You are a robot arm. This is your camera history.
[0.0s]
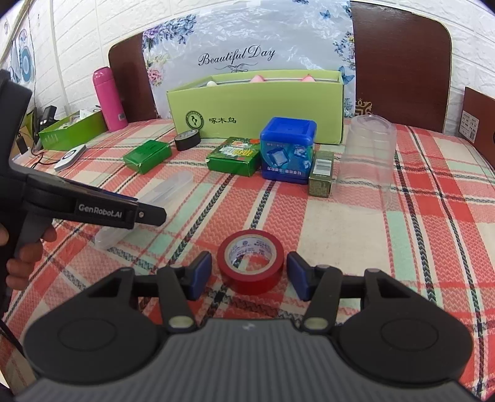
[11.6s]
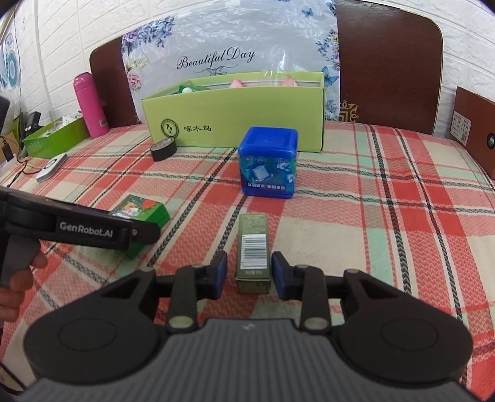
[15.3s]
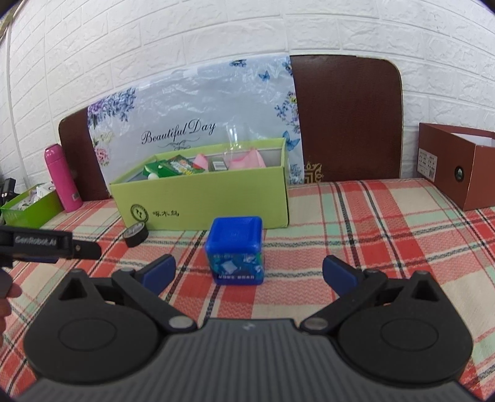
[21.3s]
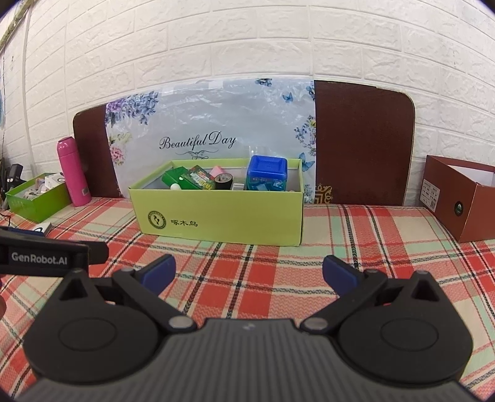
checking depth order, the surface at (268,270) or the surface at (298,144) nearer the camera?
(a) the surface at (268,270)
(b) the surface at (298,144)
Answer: a
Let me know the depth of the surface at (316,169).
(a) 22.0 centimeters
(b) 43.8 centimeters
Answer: b
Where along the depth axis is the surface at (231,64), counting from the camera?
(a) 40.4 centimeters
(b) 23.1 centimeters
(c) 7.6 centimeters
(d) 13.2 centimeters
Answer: a
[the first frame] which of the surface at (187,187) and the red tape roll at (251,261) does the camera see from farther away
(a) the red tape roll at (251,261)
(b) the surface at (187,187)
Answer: b
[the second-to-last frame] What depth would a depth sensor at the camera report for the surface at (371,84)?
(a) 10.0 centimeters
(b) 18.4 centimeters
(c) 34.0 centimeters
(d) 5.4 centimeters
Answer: c
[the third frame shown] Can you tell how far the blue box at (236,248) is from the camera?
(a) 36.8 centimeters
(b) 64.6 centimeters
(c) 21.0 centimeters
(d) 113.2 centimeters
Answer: c
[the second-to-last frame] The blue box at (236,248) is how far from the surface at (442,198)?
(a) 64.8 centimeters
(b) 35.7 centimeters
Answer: b
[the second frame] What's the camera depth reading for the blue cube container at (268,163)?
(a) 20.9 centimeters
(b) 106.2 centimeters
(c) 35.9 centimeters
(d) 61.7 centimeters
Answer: a
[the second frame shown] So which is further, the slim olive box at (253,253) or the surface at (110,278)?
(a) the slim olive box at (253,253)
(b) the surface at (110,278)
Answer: b
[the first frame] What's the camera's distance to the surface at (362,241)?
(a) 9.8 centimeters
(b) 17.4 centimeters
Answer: b
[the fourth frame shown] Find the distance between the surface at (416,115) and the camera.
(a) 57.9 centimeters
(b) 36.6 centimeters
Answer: b
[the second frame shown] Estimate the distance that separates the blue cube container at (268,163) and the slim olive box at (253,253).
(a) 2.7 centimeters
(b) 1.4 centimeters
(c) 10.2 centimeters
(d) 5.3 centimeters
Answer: c
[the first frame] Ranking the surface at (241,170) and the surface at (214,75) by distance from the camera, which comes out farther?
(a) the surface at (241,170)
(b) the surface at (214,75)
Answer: b
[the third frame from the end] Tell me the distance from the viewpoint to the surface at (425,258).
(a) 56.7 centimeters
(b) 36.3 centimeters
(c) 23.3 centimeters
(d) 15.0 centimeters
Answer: d
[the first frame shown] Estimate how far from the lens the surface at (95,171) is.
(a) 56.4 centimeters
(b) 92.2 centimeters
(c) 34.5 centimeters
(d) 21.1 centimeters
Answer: c
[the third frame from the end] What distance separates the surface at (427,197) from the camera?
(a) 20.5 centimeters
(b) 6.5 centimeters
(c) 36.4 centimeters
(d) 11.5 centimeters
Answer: a
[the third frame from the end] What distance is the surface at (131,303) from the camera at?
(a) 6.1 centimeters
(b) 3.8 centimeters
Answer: a
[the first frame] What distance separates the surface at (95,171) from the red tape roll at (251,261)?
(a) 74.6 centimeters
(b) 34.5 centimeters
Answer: b
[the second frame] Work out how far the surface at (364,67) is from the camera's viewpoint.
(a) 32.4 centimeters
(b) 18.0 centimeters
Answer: a
